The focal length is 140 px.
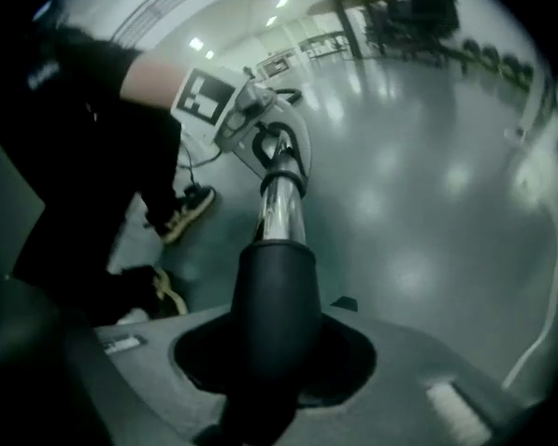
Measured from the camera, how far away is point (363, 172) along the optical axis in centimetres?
32.9

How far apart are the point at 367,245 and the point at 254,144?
269 millimetres

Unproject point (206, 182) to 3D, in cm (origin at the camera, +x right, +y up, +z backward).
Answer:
(-36.5, 20.4, -64.9)

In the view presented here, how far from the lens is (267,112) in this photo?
0.152 metres

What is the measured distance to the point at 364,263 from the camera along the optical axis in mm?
238

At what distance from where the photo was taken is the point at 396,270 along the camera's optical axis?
208 mm

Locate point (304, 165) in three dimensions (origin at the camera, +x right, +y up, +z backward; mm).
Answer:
(37, 85, -200)

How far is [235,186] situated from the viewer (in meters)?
0.528

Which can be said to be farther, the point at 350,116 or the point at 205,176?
the point at 205,176

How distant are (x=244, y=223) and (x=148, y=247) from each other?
665mm

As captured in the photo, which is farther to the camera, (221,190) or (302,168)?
(221,190)

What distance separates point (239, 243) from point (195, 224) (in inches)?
10.31

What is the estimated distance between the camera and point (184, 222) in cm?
50.4

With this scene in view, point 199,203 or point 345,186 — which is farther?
point 199,203

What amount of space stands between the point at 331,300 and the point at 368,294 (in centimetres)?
6.9

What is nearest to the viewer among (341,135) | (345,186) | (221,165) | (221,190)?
(345,186)

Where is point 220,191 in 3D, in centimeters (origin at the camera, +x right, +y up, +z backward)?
(-24.5, 13.4, -55.6)

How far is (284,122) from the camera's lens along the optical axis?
0.532ft

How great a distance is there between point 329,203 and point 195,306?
45.1cm

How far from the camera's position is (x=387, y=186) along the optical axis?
0.936 feet

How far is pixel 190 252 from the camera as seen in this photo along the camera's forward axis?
1.447 feet

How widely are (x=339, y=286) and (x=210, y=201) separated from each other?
20.77 inches

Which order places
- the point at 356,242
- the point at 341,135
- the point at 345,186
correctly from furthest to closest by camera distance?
the point at 341,135, the point at 345,186, the point at 356,242
